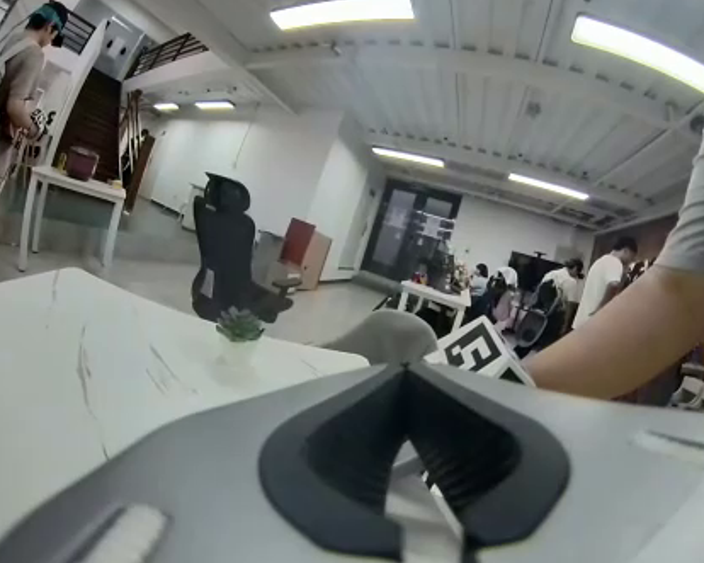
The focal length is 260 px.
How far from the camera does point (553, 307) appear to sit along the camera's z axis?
2.384 metres

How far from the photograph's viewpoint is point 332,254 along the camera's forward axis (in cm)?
466.2

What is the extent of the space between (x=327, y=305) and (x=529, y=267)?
354.1cm

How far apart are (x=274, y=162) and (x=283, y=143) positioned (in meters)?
0.342

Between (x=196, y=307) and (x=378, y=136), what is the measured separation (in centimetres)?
390.7

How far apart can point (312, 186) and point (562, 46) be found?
3.425 metres

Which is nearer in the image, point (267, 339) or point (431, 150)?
point (267, 339)

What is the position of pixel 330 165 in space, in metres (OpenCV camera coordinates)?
(-0.367, -1.760, 3.703)

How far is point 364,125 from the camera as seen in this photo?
386.8 centimetres

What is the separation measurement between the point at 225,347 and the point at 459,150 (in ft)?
13.800

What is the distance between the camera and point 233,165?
4166 mm

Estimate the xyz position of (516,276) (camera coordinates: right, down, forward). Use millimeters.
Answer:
(2262, -11, 3123)

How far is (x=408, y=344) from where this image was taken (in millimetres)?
889

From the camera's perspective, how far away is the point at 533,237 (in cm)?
377.9

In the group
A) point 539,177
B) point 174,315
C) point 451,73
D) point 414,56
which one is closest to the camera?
point 174,315

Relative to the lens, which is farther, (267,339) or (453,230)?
(453,230)

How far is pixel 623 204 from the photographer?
248.7 centimetres

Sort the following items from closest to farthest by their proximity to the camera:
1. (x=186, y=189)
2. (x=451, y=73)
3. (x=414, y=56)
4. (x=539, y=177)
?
(x=414, y=56), (x=451, y=73), (x=539, y=177), (x=186, y=189)

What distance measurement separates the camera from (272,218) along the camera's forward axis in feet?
12.828

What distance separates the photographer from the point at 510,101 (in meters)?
1.959

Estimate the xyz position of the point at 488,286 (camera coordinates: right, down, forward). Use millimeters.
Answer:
(1823, 112, 3149)

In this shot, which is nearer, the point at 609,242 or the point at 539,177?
the point at 539,177

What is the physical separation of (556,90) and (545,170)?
2.097m
